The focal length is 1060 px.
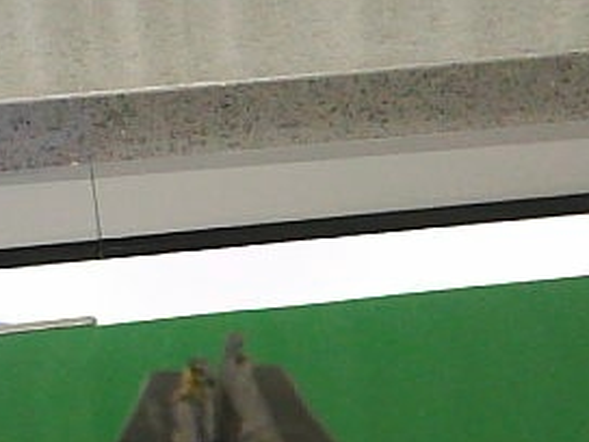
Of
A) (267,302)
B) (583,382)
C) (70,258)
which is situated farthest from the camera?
(70,258)

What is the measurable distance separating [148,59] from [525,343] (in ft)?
0.980

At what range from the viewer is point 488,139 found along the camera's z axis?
1.886ft

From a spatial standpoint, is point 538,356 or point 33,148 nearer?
point 538,356

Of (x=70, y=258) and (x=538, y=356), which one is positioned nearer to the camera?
(x=538, y=356)

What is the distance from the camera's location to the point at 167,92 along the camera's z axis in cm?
53.3

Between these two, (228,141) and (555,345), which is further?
(228,141)

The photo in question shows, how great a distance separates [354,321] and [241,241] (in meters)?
0.220

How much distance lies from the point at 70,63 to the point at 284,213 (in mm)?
144

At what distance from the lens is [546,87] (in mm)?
565

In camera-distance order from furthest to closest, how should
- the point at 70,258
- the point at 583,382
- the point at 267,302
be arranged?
the point at 70,258
the point at 267,302
the point at 583,382

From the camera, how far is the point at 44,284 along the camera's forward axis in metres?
0.542

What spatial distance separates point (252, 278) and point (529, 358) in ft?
0.690

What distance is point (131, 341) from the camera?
0.368m

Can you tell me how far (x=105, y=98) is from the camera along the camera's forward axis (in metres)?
0.530

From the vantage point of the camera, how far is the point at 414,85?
55.2 cm

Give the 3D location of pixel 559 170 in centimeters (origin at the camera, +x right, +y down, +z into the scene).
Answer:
(14.4, -2.8, 59.3)

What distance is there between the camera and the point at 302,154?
0.562 meters

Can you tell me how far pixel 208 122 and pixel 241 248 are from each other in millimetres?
80

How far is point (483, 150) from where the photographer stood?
0.580 metres

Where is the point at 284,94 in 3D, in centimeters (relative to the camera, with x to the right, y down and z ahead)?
(-0.5, -6.5, 54.4)

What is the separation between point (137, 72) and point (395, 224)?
16.5cm

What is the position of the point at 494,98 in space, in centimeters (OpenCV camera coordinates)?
(10.4, -6.4, 56.3)
